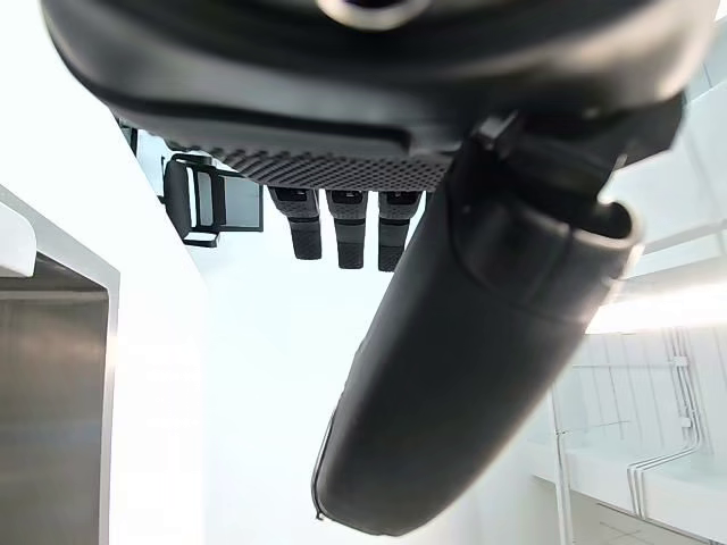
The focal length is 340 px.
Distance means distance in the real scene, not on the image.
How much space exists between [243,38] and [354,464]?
3.01 inches

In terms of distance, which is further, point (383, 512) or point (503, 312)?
point (383, 512)

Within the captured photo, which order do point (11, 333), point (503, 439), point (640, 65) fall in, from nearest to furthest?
point (640, 65) < point (503, 439) < point (11, 333)

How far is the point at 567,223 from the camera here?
0.047m

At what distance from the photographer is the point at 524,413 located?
6.1 cm

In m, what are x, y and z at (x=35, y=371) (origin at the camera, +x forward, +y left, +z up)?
(0.275, 0.283, -0.069)

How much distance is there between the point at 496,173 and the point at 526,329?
0.024 meters

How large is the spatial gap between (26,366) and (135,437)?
5.72 inches

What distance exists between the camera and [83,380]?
0.292 meters

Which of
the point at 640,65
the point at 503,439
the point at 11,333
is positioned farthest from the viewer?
the point at 11,333

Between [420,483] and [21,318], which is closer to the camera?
[420,483]

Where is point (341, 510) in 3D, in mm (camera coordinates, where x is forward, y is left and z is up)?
(80, 9, -52)

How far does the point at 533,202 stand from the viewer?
48 mm

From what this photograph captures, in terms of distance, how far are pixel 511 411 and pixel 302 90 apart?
2.38 inches

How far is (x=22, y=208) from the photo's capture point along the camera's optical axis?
18.9cm

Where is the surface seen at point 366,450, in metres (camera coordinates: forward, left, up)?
(0.071, 0.003, -0.034)

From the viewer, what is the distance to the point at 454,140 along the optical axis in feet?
0.170

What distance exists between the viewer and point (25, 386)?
27.0cm

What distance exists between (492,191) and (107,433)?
0.383 m

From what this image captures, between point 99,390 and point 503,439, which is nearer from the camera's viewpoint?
point 503,439

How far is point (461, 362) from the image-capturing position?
0.057m

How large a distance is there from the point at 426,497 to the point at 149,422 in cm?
47.7

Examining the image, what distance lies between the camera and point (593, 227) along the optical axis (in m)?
0.048
